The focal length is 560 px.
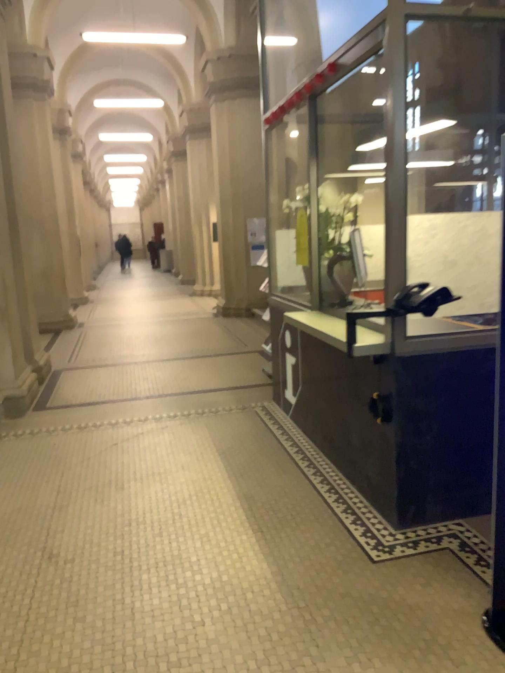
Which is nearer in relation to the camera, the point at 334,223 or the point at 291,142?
the point at 291,142

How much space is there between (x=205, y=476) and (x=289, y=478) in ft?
1.78

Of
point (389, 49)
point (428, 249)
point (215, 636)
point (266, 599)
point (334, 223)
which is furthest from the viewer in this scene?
point (334, 223)

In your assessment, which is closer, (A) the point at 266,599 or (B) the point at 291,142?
(A) the point at 266,599

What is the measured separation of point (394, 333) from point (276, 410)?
233cm

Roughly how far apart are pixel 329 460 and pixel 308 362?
29.9 inches

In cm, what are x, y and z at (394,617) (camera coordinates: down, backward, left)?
(114, -223, -57)

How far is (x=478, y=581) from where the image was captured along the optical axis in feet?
8.05

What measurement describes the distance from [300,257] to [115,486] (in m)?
2.02

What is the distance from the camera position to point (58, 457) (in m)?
4.01

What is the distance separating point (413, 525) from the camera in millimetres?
2908

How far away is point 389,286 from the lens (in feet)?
8.94

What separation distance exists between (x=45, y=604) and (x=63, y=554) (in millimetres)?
377

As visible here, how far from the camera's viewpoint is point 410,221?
2729 mm

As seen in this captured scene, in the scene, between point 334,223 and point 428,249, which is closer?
point 428,249

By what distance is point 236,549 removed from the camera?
2.76 metres

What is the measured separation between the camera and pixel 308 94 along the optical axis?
12.0 ft

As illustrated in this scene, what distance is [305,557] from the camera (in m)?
2.67

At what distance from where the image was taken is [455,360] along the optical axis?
2832mm

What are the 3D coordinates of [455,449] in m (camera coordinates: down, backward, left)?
(0.62, -2.91, -1.05)

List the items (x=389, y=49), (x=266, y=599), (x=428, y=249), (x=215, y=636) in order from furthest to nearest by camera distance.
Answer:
(x=428, y=249) > (x=389, y=49) > (x=266, y=599) > (x=215, y=636)

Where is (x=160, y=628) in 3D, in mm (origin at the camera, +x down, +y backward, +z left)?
(1183, -2232, 359)

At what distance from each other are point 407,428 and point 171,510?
1.39 metres
